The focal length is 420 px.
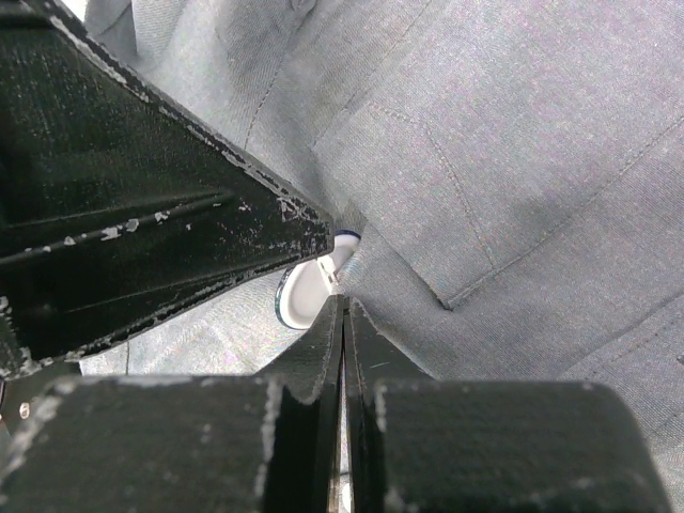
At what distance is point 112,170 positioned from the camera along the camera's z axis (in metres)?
0.09

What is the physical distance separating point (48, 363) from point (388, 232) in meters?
0.11

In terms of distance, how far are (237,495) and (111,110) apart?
79 millimetres

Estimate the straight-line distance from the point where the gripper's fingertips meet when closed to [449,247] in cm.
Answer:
4.4

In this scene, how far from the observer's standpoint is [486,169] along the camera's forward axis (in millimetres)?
147

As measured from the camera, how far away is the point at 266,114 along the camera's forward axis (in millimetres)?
188

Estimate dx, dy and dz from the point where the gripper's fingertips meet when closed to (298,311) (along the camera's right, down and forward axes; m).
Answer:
(-0.017, 0.002, 0.005)

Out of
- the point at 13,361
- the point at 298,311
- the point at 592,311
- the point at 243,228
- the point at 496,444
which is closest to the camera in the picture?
the point at 496,444

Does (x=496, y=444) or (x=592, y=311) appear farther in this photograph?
(x=592, y=311)

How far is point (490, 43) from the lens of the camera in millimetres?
147

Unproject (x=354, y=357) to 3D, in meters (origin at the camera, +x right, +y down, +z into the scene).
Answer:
(0.002, 0.021, 0.091)

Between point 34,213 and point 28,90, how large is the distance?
2.3cm

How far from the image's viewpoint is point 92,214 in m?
0.09

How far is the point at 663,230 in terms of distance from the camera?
0.13 metres

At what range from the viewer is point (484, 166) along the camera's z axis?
148 mm

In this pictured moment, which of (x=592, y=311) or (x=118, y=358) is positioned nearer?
(x=592, y=311)

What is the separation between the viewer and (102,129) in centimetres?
8.2

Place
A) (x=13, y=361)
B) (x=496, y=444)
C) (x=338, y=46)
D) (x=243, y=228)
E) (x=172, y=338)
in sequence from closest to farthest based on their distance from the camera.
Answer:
(x=496, y=444) → (x=13, y=361) → (x=243, y=228) → (x=338, y=46) → (x=172, y=338)

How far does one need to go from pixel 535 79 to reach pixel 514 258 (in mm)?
62

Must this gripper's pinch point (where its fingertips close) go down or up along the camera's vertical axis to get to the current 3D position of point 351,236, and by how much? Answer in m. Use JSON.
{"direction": "up", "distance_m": 0.026}

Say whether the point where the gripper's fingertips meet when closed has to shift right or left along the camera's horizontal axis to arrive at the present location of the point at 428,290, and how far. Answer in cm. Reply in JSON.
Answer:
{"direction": "right", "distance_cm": 3.1}

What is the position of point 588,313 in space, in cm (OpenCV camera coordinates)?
(7.7, 1.7, 13.3)

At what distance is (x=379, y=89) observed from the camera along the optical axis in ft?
0.51

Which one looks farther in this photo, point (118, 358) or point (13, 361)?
point (118, 358)

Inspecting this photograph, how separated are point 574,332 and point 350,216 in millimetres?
90

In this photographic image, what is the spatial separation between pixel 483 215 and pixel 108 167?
11.6 centimetres

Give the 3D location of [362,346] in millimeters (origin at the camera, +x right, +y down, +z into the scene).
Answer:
(4, 20, 97)
